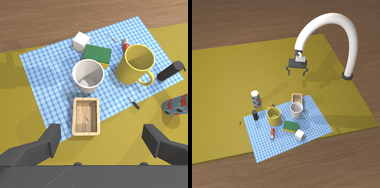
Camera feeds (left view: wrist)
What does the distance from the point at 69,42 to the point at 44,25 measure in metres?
1.051

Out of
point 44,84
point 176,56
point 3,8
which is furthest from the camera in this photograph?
point 3,8

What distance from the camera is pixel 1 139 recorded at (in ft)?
1.046

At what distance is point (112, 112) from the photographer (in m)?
0.365

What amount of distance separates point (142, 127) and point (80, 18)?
1360 mm

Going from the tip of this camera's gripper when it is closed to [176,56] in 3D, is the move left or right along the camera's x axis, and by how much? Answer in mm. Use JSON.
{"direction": "right", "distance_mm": 318}

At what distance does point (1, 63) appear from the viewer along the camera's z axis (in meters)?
0.384

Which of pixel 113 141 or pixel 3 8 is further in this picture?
pixel 3 8

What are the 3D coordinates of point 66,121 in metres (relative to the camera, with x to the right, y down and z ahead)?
(-0.082, 0.085, 0.346)

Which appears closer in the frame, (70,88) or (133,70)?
(133,70)

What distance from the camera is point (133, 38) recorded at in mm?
457

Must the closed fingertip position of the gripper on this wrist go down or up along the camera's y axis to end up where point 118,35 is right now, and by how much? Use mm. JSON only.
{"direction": "up", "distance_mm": 272}

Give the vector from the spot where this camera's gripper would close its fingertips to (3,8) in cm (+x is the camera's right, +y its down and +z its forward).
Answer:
(-99.1, -96.9, 112.2)

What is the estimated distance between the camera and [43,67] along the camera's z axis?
39.0cm

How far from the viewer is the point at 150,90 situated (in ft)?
1.308

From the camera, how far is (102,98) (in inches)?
14.78

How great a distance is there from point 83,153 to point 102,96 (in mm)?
181

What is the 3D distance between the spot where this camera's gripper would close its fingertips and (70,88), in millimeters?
282

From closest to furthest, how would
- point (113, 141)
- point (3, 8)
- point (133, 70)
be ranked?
point (133, 70) < point (113, 141) < point (3, 8)

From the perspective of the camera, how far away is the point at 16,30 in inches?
46.02

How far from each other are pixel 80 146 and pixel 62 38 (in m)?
1.162

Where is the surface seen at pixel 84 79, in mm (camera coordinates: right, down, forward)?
(-31, -47, 385)

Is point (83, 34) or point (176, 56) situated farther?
point (176, 56)

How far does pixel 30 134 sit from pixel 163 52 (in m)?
0.553

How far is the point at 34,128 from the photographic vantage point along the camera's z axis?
334 millimetres

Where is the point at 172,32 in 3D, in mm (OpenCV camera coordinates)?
(336, -264, 485)

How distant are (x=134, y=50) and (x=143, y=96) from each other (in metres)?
0.156
